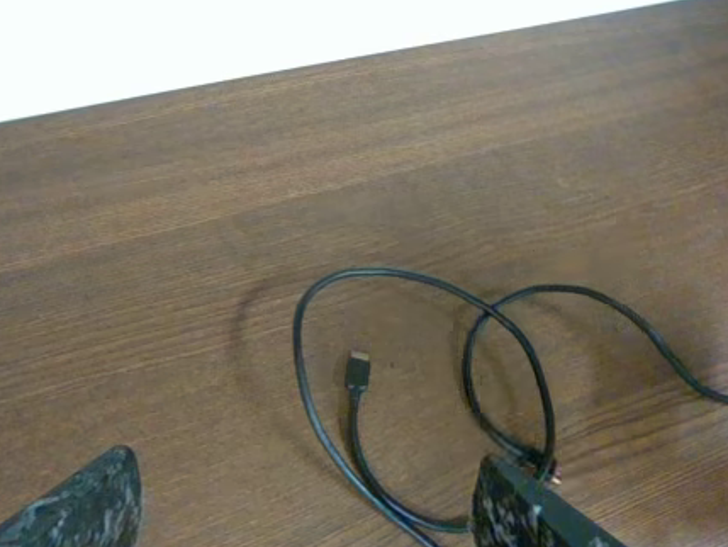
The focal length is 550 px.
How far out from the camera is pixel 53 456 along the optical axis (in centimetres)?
31.8

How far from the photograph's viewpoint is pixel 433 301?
1.376 feet

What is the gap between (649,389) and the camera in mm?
411

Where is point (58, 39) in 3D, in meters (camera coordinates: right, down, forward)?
(-0.235, -0.179, 0.406)

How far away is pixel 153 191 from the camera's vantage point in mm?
430

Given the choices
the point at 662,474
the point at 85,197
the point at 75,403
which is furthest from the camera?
the point at 85,197

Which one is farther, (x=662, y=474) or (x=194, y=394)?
(x=662, y=474)

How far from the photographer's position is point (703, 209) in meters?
0.514

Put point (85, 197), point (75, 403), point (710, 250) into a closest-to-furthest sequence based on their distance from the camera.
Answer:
point (75, 403)
point (85, 197)
point (710, 250)

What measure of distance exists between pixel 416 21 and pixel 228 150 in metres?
0.233

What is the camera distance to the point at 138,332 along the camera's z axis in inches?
14.50

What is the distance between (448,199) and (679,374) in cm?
21.7

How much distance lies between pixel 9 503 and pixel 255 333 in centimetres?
17.9

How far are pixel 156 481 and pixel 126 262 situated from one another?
16.0cm

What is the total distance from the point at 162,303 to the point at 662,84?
549mm

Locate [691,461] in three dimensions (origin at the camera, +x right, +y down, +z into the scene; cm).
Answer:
(22.1, 12.8, 38.8)

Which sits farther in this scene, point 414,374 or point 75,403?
point 414,374

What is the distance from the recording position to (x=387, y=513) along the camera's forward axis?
1.096ft

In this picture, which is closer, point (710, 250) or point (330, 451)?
point (330, 451)

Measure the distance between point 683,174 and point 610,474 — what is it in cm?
30.7

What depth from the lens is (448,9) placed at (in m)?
0.550

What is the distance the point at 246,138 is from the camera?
1.551 ft

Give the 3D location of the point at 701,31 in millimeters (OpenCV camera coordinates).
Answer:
(384, -276, 663)
